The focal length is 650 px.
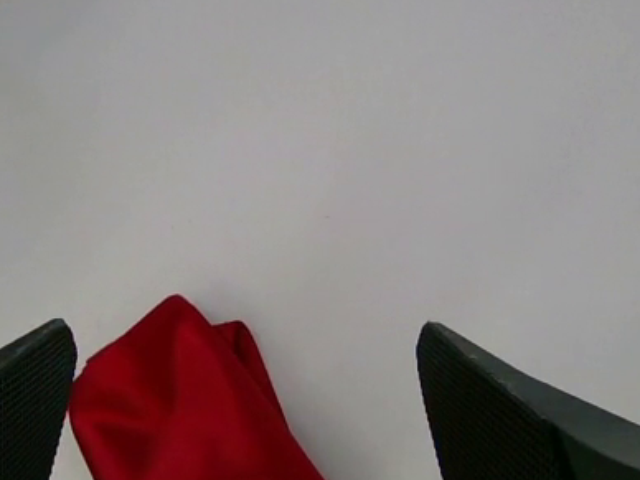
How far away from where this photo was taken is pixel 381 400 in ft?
1.103

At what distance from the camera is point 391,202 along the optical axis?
40.5 cm

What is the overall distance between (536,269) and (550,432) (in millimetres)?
295

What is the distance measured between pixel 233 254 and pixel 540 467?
31.3 centimetres

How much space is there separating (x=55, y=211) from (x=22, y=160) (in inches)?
2.42

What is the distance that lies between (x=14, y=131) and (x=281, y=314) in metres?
0.265

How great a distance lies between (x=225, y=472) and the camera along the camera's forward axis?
11.83 inches

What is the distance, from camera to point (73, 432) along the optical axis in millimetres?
336

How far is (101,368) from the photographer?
32.6 cm

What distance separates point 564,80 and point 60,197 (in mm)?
349

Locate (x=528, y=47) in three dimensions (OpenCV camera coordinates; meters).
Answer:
(0.143, -0.134, 0.468)

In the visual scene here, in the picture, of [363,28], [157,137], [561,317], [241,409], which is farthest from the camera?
[363,28]

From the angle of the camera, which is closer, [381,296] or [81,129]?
[381,296]

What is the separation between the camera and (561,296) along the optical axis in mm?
361

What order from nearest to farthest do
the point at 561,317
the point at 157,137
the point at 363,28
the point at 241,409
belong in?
1. the point at 241,409
2. the point at 561,317
3. the point at 157,137
4. the point at 363,28

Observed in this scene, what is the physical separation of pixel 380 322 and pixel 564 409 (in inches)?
10.33

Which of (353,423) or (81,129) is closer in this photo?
(353,423)

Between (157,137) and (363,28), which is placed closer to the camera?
(157,137)

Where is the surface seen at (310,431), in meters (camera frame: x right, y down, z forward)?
(-0.005, 0.098, 0.330)

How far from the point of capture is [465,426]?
0.125 meters

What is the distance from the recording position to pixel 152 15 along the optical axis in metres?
0.530

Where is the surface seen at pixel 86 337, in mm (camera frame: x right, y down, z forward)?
(-138, 58, 370)

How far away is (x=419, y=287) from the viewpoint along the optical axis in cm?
37.1
